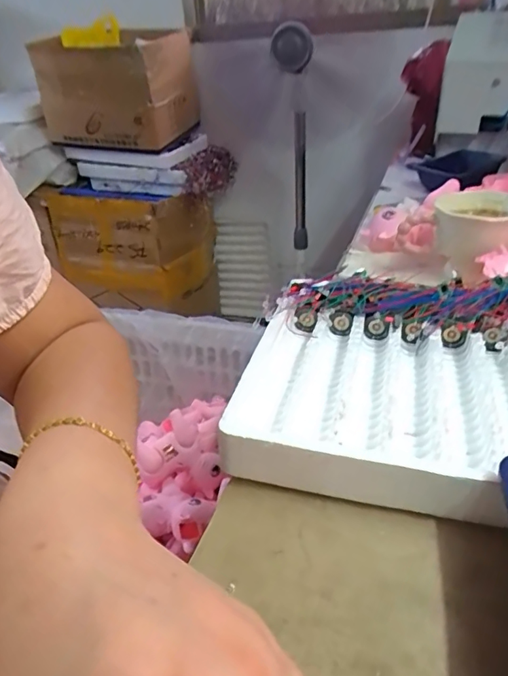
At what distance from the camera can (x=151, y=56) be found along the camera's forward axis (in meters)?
1.260

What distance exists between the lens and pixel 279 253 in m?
1.661

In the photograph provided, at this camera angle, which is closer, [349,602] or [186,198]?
[349,602]

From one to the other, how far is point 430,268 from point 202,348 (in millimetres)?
658

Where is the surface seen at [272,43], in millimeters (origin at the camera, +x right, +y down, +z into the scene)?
(43, -701, 1188)

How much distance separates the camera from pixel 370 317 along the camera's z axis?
45.7 centimetres

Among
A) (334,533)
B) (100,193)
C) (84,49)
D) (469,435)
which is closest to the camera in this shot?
(334,533)

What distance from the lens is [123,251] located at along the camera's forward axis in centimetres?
145.2

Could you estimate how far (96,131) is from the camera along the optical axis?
137.8cm

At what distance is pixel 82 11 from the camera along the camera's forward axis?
4.152ft

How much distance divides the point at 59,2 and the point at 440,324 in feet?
4.419

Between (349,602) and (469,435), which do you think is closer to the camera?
(349,602)

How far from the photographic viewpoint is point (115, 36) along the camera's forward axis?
1.324 meters

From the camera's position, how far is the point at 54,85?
1.345m

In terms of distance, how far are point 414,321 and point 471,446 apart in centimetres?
13.3

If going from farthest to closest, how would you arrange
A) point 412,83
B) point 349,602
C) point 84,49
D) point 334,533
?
point 84,49 → point 412,83 → point 334,533 → point 349,602

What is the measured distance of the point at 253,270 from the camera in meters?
1.782

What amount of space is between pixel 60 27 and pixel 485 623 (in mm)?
1533

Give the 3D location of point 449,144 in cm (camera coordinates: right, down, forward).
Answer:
(39.1, -38.7, 100.0)

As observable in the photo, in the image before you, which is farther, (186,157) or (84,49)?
(186,157)

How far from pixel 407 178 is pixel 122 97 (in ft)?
2.507

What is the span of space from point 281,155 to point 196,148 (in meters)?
0.286

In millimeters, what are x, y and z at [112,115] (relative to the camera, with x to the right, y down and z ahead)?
(-378, -598, 1341)
